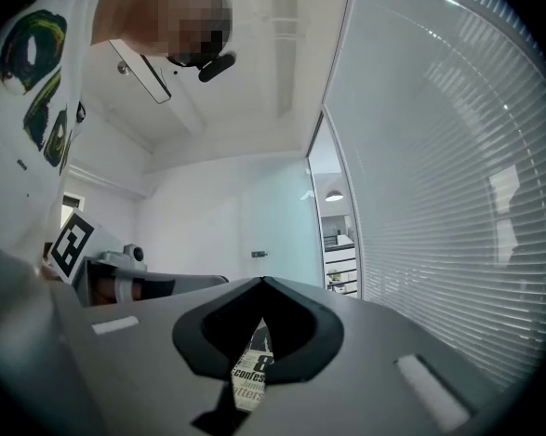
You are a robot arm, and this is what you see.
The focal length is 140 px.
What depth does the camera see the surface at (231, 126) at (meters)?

around 2.124 m

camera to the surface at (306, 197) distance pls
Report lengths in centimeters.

around 188.3 cm

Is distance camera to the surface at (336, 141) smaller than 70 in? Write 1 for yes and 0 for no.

1

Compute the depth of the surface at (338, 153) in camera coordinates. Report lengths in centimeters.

around 101.1 cm

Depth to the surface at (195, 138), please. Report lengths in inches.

around 83.3 in

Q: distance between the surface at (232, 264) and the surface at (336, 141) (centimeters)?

around 180.2 cm

